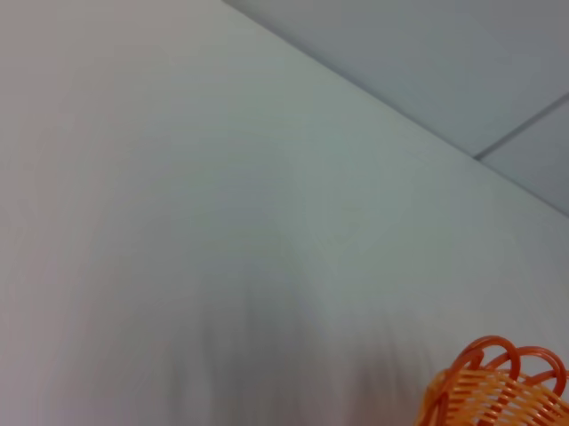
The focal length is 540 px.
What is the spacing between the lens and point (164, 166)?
276 mm

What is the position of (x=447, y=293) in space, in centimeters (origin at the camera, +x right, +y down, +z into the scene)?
(11.6, 5.4, 37.3)

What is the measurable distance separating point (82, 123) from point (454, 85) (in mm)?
331

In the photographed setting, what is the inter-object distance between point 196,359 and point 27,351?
0.067 m

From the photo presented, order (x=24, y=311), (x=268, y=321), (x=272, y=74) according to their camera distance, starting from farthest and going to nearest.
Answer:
(x=272, y=74)
(x=268, y=321)
(x=24, y=311)

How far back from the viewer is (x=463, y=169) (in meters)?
0.516

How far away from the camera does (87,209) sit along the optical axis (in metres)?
0.238

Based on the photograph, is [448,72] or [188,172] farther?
[448,72]

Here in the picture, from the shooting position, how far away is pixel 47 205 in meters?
0.228

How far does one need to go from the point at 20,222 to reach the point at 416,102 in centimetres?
36.1

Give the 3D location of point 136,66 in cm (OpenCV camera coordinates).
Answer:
(-7.9, -8.3, 30.2)

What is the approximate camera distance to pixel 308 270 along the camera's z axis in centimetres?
29.7

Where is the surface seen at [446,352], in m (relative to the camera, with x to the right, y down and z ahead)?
(0.103, 0.084, 0.333)

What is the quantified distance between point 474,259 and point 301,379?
8.90 inches

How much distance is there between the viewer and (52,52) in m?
0.270

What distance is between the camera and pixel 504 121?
1.653 ft

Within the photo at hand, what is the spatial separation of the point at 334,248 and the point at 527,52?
26.4cm

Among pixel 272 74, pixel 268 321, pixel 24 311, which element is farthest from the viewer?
pixel 272 74

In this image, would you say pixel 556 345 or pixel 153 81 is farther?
pixel 556 345

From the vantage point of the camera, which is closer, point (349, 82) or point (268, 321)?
point (268, 321)

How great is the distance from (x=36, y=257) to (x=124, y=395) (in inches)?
2.51

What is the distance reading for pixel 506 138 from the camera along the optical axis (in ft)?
1.713

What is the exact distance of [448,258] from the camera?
1.312 ft
